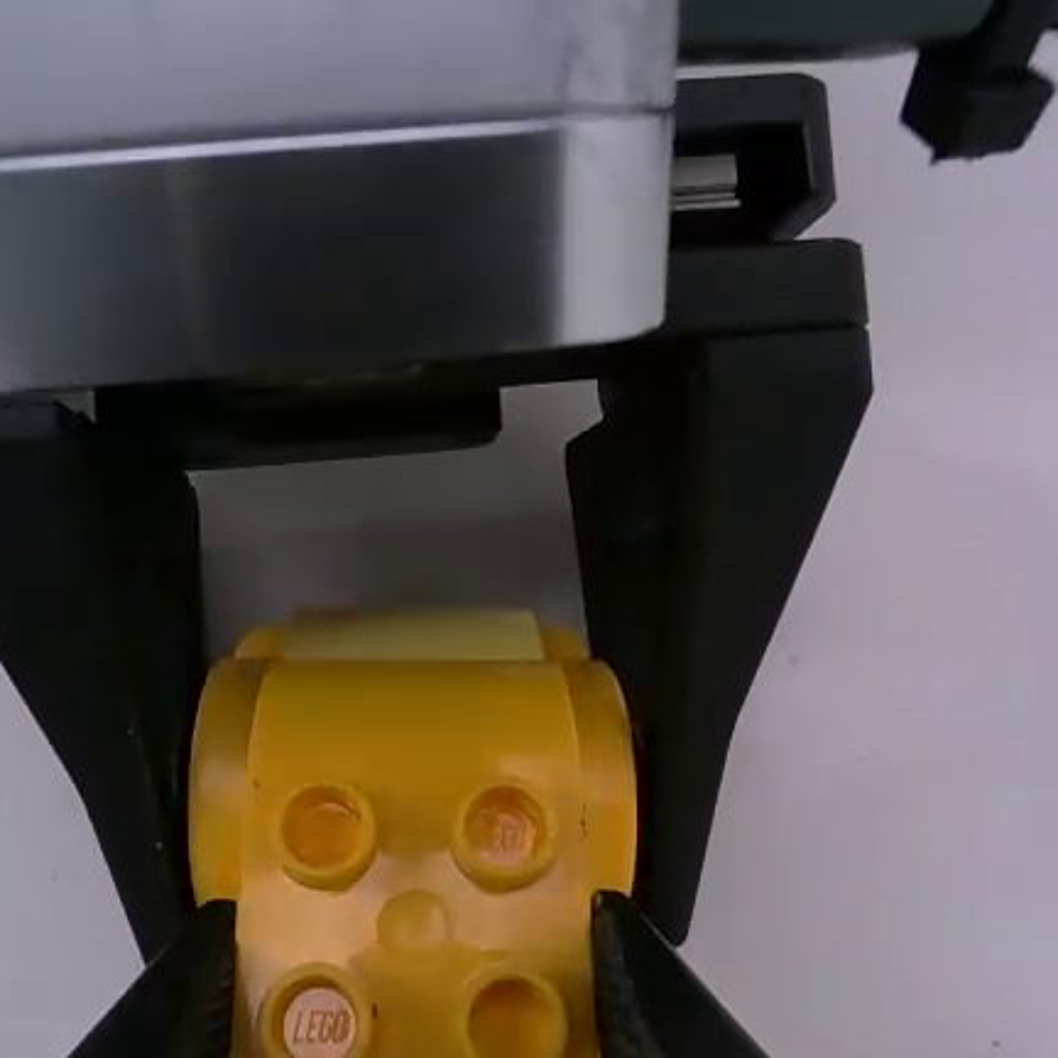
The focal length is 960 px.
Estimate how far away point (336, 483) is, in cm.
16.7
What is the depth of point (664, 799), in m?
0.11
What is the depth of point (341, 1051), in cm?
8.2
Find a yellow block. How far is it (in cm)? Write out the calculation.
Position in the image: (410, 821)
Edge pixels: (197, 895), (589, 895)
Size in the image = 589 - 197 = 392 px
Physical size ≈ 3.8 cm
Depth = focal length × physical size / size in the image = 960 × 3.8 / 392 = 9.3 cm
